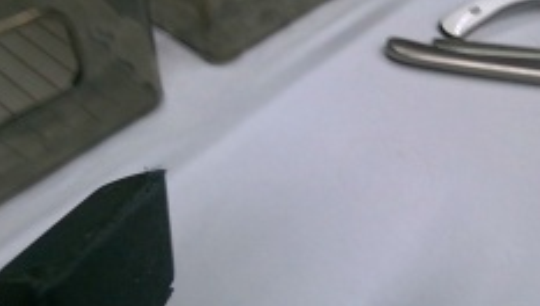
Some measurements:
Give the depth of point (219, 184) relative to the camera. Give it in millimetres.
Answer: ~199 mm
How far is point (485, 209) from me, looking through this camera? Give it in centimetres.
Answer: ~19.2 cm
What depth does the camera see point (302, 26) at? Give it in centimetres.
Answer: ~26.8 cm
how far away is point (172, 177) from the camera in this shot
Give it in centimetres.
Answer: ~20.1 cm
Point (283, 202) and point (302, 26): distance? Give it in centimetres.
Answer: ~11.4 cm
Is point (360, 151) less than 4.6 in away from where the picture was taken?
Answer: No
